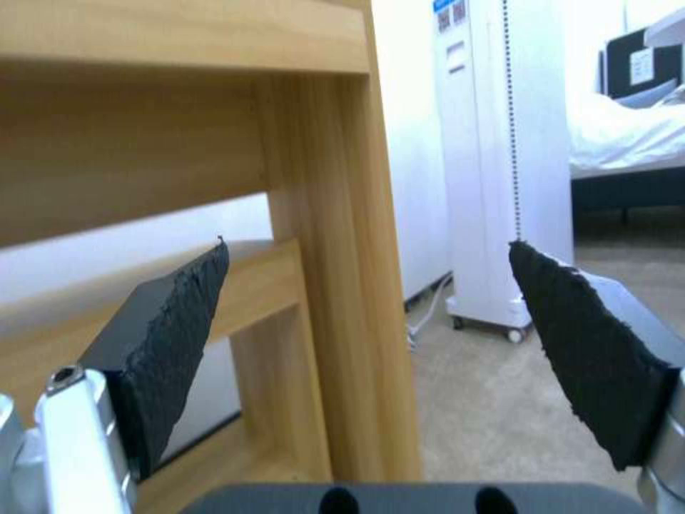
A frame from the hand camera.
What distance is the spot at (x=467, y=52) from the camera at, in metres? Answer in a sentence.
The spot at (x=467, y=52) is at a depth of 1.143 metres.

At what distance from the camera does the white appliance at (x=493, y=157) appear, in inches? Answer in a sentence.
The distance between the lens and the white appliance at (x=493, y=157) is 44.0 inches.

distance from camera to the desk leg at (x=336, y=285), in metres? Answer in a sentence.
The camera is separated from the desk leg at (x=336, y=285) by 0.694 metres.

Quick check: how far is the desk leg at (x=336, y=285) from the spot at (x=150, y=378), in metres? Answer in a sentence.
The real-world distance between the desk leg at (x=336, y=285) and the spot at (x=150, y=378) is approximately 0.616 metres.

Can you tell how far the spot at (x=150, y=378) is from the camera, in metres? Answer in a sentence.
The spot at (x=150, y=378) is at a depth of 0.079 metres.

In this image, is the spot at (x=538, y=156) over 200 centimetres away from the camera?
No.

